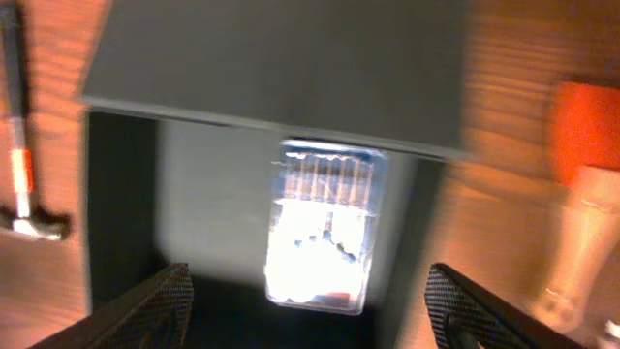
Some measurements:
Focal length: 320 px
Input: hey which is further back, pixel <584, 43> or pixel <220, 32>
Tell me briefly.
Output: Pixel <584, 43> is the more distant one.
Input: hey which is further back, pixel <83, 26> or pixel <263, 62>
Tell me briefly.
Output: Pixel <83, 26> is the more distant one.
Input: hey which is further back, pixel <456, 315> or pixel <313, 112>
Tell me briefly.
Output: Pixel <313, 112> is the more distant one.
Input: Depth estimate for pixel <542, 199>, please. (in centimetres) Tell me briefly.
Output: 23.8 centimeters from the camera.
